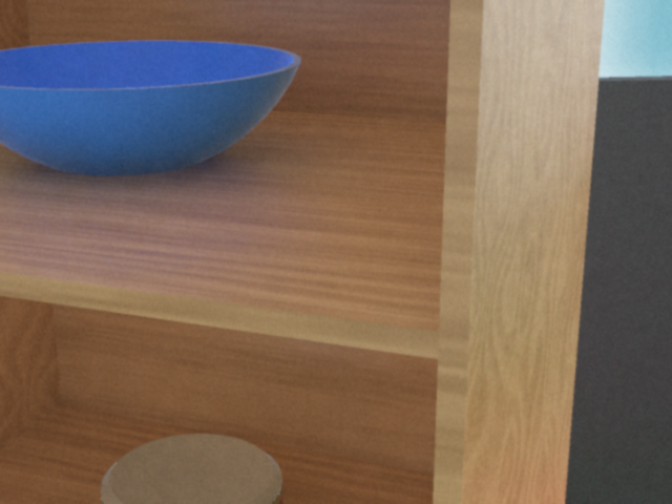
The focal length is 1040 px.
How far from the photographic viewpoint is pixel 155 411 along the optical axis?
60.8 cm

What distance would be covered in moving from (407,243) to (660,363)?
0.67 metres

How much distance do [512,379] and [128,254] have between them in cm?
12.3

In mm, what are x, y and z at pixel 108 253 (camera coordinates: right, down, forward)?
(-67, 0, 306)

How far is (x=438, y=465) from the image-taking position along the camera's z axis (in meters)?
0.26

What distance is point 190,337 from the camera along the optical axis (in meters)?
0.58

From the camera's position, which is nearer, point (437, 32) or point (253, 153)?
point (253, 153)

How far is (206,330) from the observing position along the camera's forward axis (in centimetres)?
57.9

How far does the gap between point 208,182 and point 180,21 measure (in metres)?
0.17

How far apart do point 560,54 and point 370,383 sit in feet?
0.84

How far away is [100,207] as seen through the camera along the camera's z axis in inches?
13.94

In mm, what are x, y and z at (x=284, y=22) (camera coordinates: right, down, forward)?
(-26, -113, 510)

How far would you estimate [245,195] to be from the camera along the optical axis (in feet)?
1.21

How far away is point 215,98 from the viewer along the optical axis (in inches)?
14.45

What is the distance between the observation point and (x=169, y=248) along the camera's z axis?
311 mm

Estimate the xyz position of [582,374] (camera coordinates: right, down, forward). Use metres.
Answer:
(0.215, 0.107, 0.916)

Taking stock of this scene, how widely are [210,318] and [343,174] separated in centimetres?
14.1

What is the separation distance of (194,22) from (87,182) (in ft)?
0.55

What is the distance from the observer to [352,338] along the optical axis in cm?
25.8

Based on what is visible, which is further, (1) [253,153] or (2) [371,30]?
(2) [371,30]
